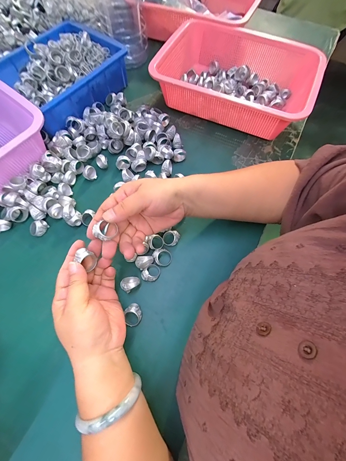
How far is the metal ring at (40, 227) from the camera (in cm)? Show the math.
Edge pixels: (29, 227), (49, 227)
True span: about 3.2 cm
Apparent span = 49 - 29 = 20 px
Focal length: about 210 px
Depth = focal length * true span / apparent span = 210 * 3.2 / 20 = 33.6 cm
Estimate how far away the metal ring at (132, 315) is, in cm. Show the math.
Edge pixels: (133, 303), (133, 327)
True span: about 3.3 cm
Apparent span = 327 - 303 = 24 px
Depth = focal length * true span / apparent span = 210 * 3.3 / 24 = 28.9 cm
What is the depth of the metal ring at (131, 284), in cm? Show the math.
Edge pixels: (121, 289), (137, 277)
True span: about 2.9 cm
Apparent span = sqrt((137 - 121)^2 + (289 - 277)^2) = 20 px
Depth = focal length * true span / apparent span = 210 * 2.9 / 20 = 30.4 cm
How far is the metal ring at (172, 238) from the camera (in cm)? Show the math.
Edge pixels: (162, 238), (180, 238)
True span: about 2.8 cm
Apparent span = 180 - 162 = 18 px
Depth = focal length * true span / apparent span = 210 * 2.8 / 18 = 32.7 cm
